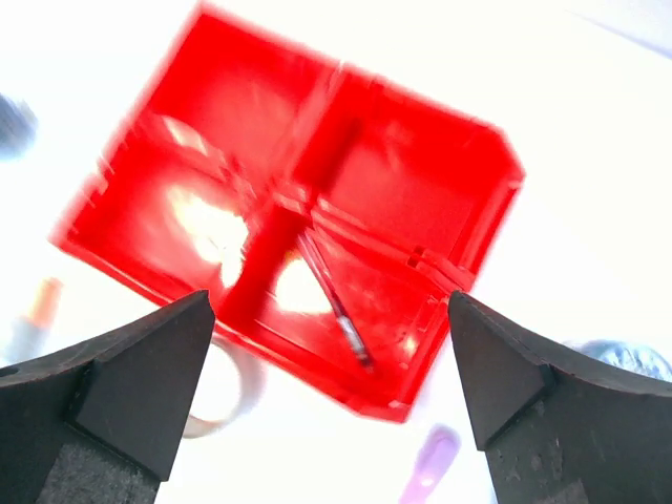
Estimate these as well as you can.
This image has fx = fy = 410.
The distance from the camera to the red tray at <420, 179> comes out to 40.7 centimeters.
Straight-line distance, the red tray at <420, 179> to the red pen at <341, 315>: 15.4 centimeters.
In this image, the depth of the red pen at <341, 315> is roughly 38.2 centimeters.
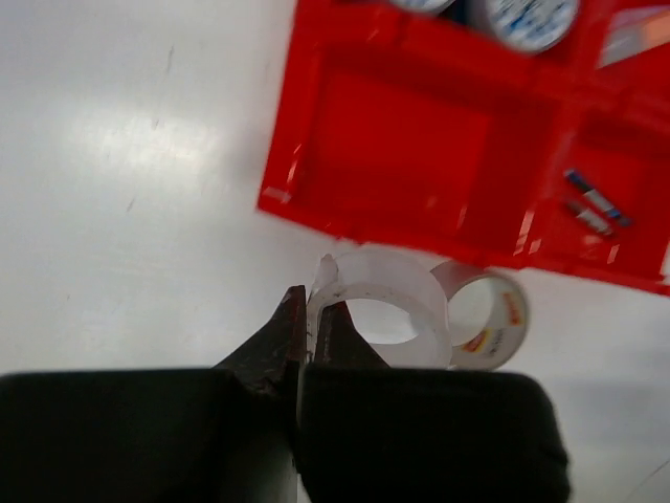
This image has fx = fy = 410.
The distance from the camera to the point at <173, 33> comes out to 26.7 centimeters.
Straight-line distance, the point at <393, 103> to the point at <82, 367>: 30.0 centimeters.
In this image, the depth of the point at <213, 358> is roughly 31.8 centimeters.
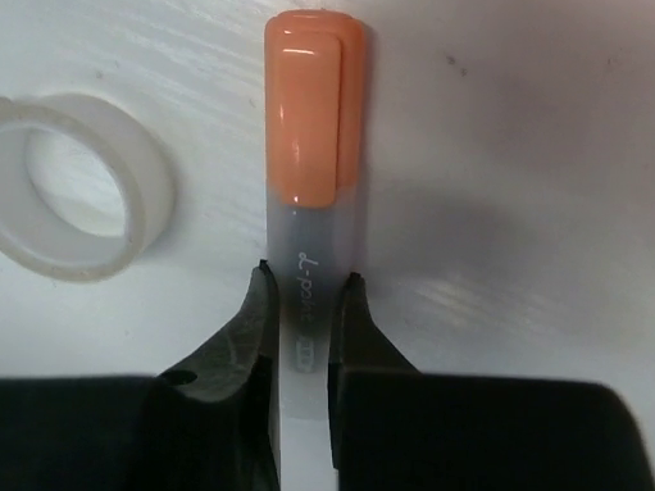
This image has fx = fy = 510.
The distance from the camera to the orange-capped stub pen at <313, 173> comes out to 12.0 centimeters.
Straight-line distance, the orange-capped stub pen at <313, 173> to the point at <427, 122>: 3.4 centimeters.
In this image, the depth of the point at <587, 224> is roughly 13.6 centimeters.
